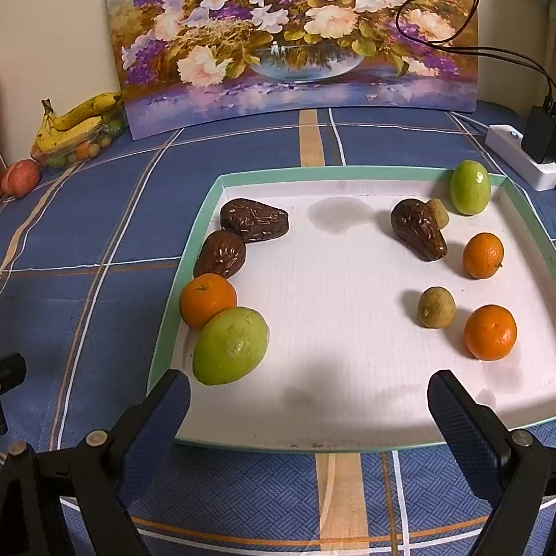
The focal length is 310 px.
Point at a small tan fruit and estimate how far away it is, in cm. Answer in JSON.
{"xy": [436, 305], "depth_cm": 18.2}
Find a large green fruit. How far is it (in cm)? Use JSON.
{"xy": [232, 342], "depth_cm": 16.8}
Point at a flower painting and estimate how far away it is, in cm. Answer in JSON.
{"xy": [221, 27], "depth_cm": 33.0}
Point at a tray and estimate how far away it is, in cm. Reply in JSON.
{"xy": [346, 369], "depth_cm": 18.6}
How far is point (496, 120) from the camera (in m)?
0.407
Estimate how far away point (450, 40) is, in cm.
33.3
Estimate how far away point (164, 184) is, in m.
0.329
